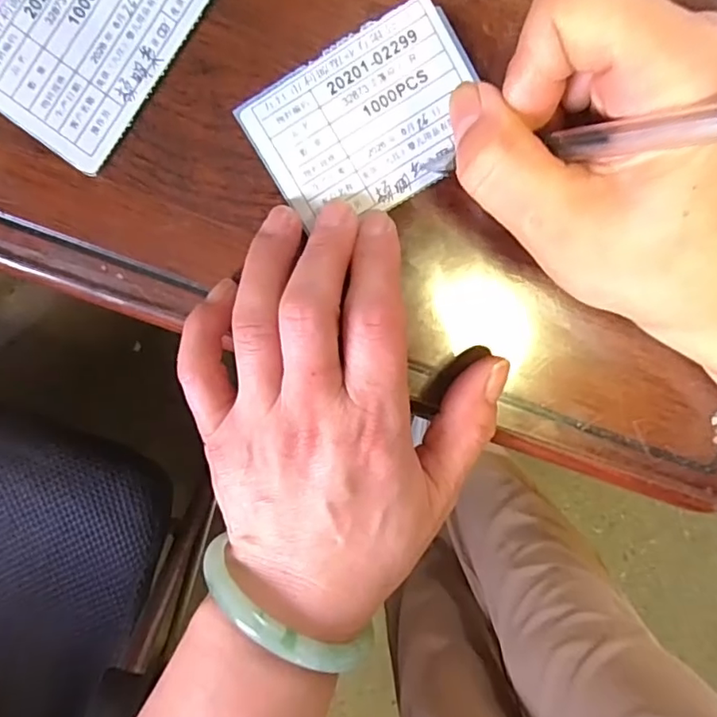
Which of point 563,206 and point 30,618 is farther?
point 30,618

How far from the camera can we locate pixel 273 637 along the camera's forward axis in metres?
0.201

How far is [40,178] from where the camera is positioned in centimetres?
20.7

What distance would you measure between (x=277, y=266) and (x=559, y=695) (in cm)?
52.0

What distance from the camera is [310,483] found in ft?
0.660

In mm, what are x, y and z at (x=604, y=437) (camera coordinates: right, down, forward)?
(102, 32, 245)

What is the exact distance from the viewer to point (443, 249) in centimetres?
22.4

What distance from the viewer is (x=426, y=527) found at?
21.7 cm

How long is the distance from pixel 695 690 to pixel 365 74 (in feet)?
1.803

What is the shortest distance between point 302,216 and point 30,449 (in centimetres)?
48.4

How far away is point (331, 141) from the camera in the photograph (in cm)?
20.8

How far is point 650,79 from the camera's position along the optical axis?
0.140 m

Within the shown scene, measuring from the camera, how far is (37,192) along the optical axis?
208 mm

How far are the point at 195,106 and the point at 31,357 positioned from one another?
3.245ft

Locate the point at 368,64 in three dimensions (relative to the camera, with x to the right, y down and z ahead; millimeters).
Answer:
(4, -109, 203)

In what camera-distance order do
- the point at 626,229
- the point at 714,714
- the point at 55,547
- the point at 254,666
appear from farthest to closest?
the point at 55,547 > the point at 714,714 > the point at 254,666 > the point at 626,229

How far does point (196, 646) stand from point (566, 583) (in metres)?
0.510

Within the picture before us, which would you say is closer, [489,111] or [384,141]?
[489,111]

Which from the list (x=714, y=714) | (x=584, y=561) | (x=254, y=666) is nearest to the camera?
(x=254, y=666)

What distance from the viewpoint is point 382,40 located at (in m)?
0.202

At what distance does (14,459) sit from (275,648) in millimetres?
477

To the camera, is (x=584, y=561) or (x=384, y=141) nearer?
(x=384, y=141)

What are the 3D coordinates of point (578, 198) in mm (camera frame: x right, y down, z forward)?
(63, -46, 163)
